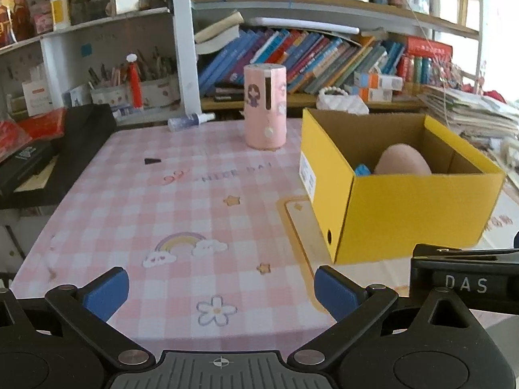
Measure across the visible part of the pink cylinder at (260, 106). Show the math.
Physical size ≈ 8.3 cm
Edges: (244, 106), (286, 106)
Apparent size = 286 − 244 = 42 px
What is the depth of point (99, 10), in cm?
69.8
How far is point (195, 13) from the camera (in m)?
0.850
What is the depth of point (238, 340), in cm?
26.4
